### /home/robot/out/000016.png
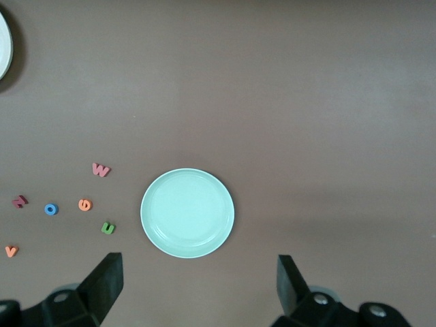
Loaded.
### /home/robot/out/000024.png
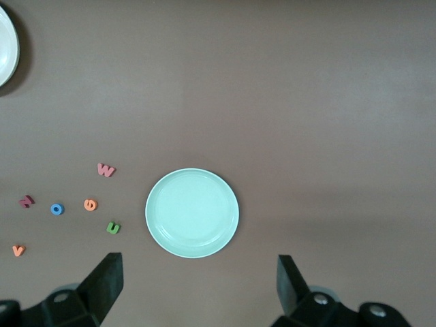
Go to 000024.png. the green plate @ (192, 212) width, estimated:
20.0 cm
